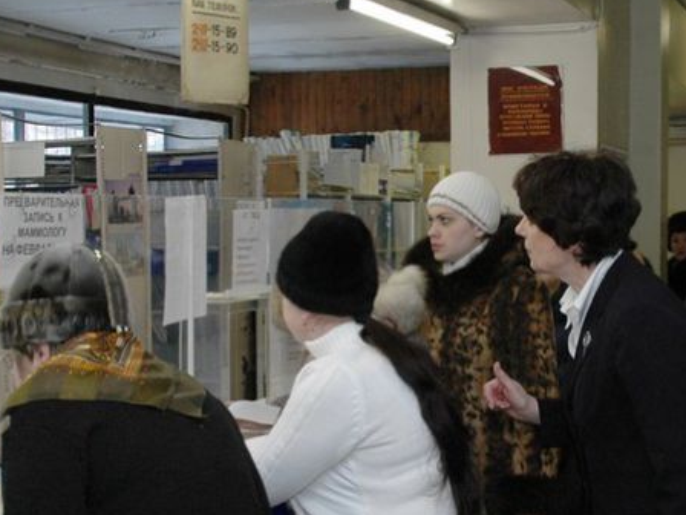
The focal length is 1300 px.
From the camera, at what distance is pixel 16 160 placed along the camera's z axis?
10.2 feet

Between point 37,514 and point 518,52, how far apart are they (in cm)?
429

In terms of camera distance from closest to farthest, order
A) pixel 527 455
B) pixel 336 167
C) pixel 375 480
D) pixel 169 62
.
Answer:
pixel 375 480, pixel 527 455, pixel 336 167, pixel 169 62

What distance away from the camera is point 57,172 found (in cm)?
339

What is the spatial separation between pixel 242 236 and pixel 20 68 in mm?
5658

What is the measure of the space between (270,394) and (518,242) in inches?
33.4

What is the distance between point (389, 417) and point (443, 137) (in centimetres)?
807

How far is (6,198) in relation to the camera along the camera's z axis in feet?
8.05

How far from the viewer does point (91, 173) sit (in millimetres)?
3086

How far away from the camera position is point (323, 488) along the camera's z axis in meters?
2.25

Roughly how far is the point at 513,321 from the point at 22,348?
4.63ft

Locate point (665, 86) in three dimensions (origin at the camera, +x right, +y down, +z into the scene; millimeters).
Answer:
(1574, -842, 6252)

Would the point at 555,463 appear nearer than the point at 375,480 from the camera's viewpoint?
No

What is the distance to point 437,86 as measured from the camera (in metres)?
10.1

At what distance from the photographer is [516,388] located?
2.62m

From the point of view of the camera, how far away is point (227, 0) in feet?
12.7

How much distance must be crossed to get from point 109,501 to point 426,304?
4.80 ft

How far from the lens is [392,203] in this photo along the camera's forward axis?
4.49m

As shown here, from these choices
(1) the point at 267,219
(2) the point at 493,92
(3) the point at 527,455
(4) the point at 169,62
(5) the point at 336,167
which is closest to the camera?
(3) the point at 527,455

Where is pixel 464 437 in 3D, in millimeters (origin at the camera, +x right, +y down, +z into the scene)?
(218, 324, 2323)

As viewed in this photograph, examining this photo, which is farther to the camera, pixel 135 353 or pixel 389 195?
pixel 389 195

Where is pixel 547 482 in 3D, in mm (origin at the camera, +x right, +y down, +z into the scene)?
(470, 519, 2954)

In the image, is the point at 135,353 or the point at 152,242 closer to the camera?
the point at 135,353
